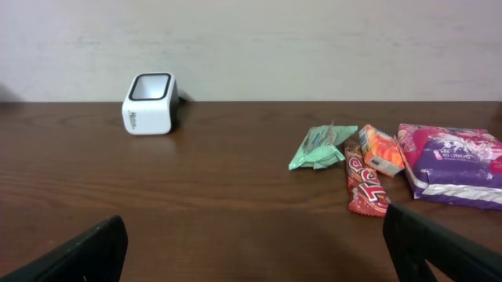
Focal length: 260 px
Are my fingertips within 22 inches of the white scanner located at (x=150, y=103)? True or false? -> True
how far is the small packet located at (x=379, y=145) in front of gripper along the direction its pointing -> About 10 inches
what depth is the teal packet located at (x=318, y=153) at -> About 15 inches
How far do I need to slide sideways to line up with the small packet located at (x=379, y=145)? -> Right by 7 inches
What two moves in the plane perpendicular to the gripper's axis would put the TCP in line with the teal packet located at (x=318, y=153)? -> Right by 4 inches, then down by 4 inches
